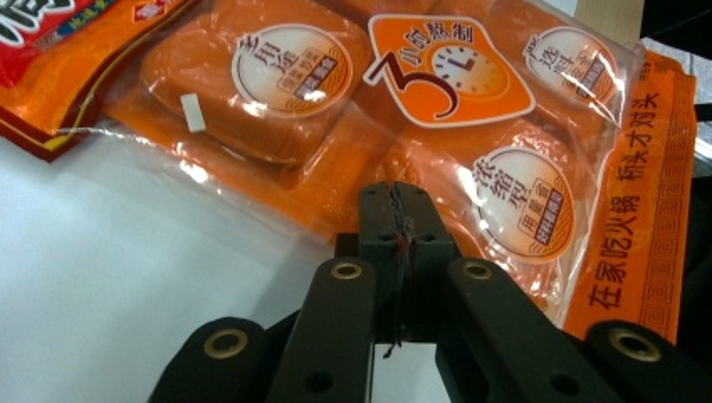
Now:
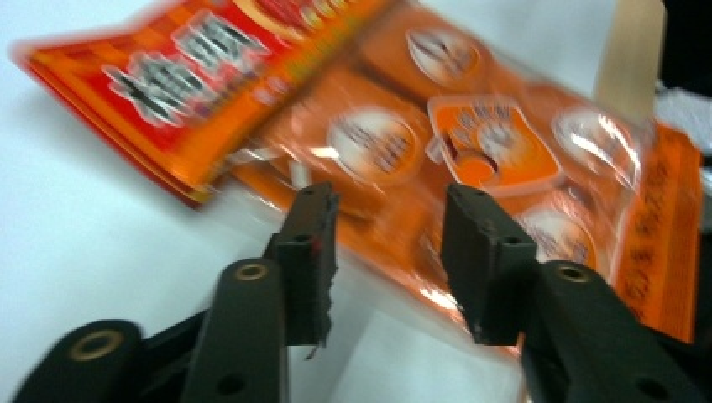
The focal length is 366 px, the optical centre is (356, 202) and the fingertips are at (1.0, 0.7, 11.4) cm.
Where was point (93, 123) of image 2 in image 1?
out of view
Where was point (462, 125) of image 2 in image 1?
[412, 45]
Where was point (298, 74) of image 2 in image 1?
out of view
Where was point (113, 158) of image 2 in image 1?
out of view
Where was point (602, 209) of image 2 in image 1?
[581, 149]
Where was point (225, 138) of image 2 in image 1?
[94, 66]
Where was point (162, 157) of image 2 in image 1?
[6, 95]
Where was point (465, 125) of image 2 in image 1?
[416, 46]
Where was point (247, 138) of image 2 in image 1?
[123, 64]
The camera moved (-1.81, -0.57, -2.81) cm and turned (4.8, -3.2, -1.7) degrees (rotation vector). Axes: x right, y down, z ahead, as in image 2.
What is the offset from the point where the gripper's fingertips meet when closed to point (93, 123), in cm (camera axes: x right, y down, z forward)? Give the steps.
In image 1: out of view, so can't triangulate
Estimated depth ≈ 13.2 cm
Right of the camera = (x − centre x) × depth ÷ focal length = (93 − 356) × 13.2 ÷ 366 = -9.5 cm
Down from the camera = (y − centre y) × depth ÷ focal length = (123 − 202) × 13.2 ÷ 366 = -2.8 cm
Offset = (right, down, depth) − fingertips = (-9.5, -2.8, 13.2) − (1.0, 0.7, 11.4) = (-10.5, -3.5, 1.8) cm
Would the fingertips close on that exact spot? no
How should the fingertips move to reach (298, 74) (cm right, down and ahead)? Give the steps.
In image 1: out of view, so can't triangulate
Estimated depth ≈ 16.0 cm
Right of the camera = (x − centre x) × depth ÷ focal length = (298 − 356) × 16.0 ÷ 366 = -2.5 cm
Down from the camera = (y − centre y) × depth ÷ focal length = (74 − 202) × 16.0 ÷ 366 = -5.6 cm
Offset = (right, down, depth) − fingertips = (-2.5, -5.6, 16.0) − (1.0, 0.7, 11.4) = (-3.5, -6.3, 4.6) cm
Would the fingertips close on that exact spot? no
